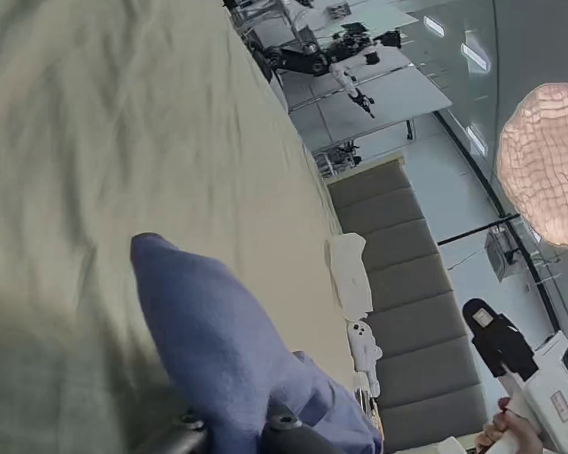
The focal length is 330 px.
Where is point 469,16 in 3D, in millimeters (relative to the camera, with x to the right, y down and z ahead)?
(4039, -4495, 5562)

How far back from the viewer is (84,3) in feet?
0.64

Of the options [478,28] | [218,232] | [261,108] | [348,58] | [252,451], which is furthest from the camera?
[478,28]

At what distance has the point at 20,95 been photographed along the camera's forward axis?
0.405 ft

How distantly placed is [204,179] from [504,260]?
6837 mm

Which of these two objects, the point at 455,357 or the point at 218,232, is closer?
the point at 218,232

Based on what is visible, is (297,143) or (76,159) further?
(297,143)

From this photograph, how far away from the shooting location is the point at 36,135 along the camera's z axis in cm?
12.9

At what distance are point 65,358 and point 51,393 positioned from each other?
17mm

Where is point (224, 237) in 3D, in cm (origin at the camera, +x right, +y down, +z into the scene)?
(-5.5, 0.9, 30.6)

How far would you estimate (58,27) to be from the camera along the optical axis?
0.531 ft

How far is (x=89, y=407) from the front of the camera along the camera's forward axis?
0.11 meters

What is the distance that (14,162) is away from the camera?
4.45 inches

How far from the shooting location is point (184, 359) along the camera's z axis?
0.09 meters

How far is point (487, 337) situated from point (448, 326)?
0.75 meters

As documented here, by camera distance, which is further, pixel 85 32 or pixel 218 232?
pixel 218 232

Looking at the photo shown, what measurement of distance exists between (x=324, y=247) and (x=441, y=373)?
1.874 feet

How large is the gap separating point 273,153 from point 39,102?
0.55 meters

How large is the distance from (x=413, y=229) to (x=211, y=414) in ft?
4.15

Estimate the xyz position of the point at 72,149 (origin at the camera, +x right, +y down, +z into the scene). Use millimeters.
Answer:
(-111, -44, 151)

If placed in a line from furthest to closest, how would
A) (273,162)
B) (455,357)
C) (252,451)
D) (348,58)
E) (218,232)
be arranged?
(348,58), (455,357), (273,162), (218,232), (252,451)

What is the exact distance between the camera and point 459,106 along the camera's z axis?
751.8 cm

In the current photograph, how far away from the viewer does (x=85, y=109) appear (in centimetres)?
17.1
